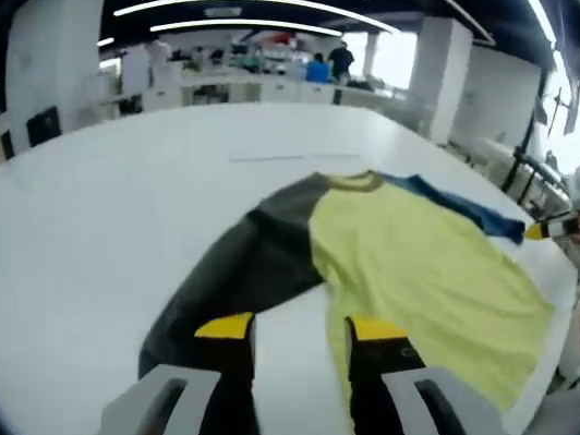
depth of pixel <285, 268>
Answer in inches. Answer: 8.9 in
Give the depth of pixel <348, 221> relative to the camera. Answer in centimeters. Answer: 28.9 cm
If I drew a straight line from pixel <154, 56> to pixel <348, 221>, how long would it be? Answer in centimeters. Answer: 408.4 cm
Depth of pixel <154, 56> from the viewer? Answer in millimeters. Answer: 2541 mm
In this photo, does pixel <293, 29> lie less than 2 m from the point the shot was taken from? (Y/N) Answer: N
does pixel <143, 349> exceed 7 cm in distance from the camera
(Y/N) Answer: Y
